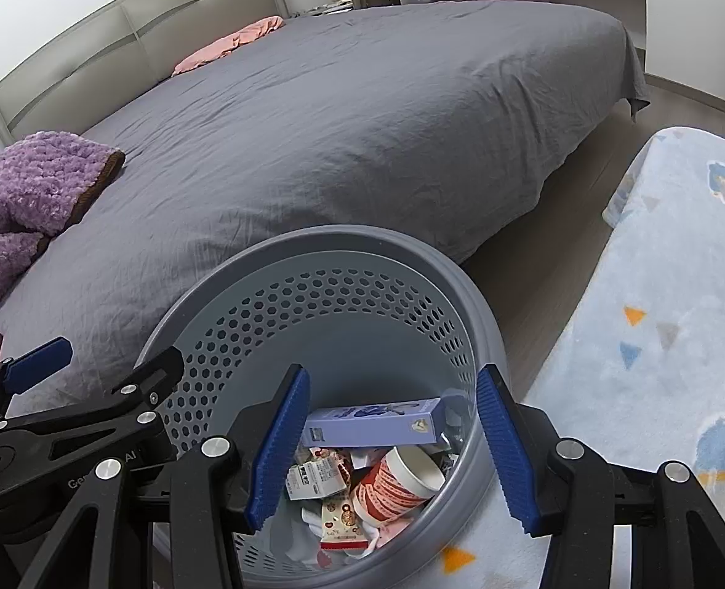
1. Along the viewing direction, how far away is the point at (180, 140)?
About 23.0 inches
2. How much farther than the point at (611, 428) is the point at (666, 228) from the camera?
About 2.7 inches
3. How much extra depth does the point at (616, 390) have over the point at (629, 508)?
About 4.4 inches
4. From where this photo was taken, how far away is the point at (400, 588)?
About 5.4 inches
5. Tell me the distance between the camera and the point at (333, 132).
About 16.4 inches
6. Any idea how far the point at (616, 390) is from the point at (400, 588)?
About 6.0 inches
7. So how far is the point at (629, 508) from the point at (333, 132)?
About 17.3 inches
